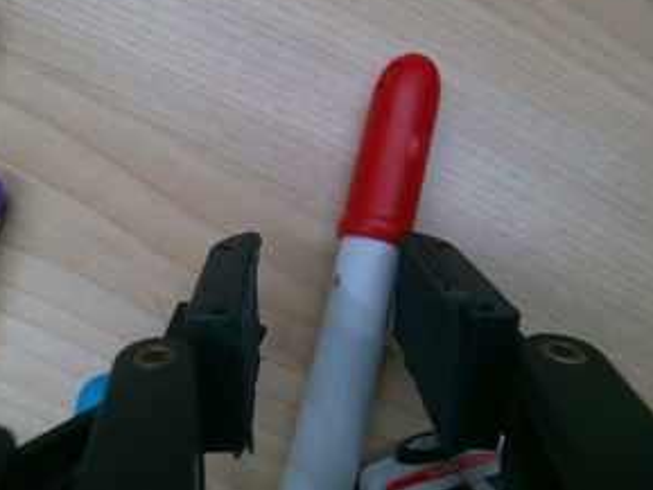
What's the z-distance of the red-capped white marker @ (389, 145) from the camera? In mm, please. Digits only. 115
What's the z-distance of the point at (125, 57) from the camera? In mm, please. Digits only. 123
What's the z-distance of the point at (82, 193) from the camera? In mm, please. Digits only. 117
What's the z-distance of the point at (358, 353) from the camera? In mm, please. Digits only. 107
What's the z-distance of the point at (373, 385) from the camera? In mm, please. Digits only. 110
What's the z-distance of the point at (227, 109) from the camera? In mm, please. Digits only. 124
